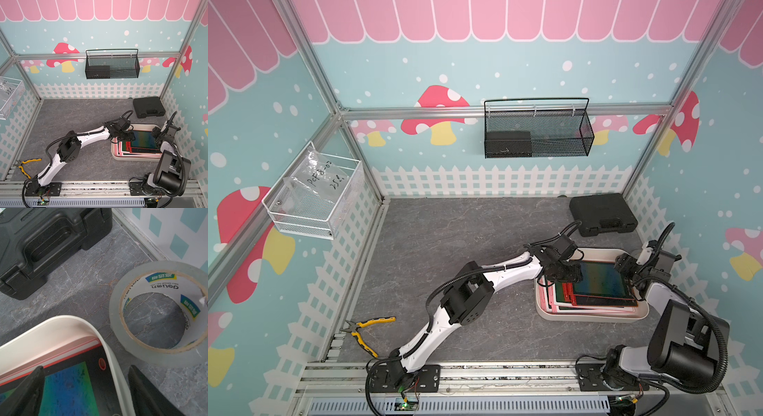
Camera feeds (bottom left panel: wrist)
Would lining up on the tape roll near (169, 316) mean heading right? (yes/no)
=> Yes.
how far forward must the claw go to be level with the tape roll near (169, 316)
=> About 2.8in.
